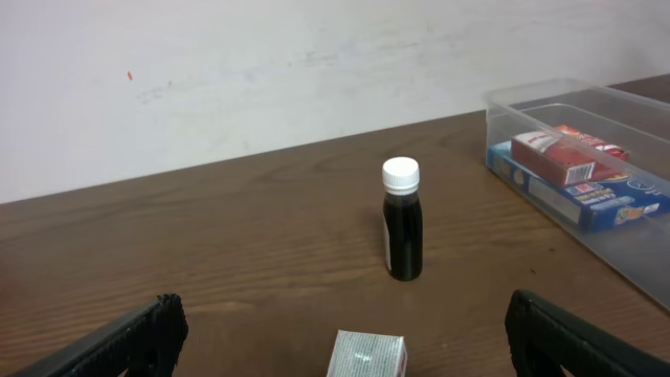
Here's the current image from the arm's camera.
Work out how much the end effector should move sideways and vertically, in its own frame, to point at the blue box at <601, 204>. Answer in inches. 9.1 right / 2.8 down
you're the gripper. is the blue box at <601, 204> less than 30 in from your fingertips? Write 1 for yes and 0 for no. 1
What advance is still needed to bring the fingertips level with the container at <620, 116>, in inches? 12.1
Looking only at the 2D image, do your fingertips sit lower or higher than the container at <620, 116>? lower
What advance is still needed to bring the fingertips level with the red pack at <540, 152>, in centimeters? 26.9
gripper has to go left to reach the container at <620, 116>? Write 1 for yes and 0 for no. 0
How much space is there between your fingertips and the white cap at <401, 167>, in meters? 0.197
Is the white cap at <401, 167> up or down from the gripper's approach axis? down
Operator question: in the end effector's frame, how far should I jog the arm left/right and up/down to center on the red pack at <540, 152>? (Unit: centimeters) 21.5 right / 5.1 down
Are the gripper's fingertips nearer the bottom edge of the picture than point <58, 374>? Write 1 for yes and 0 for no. 0
